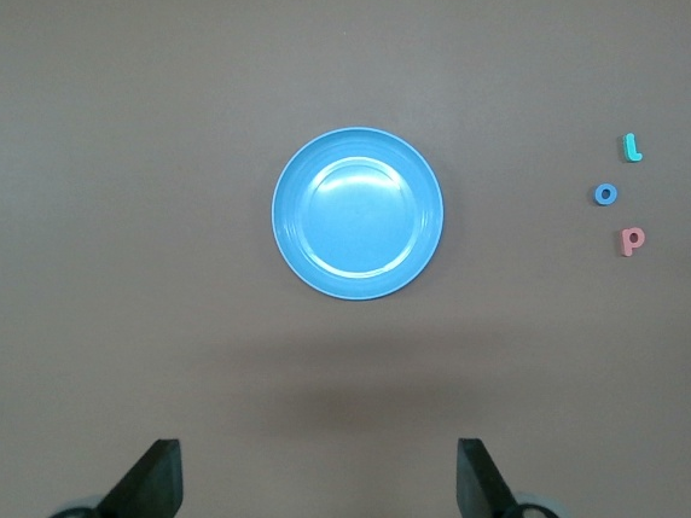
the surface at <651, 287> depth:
0.55 metres.
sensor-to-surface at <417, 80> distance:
0.55 metres.
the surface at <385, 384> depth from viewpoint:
0.58 metres.
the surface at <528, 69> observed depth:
0.54 metres.
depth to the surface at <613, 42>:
0.53 metres.
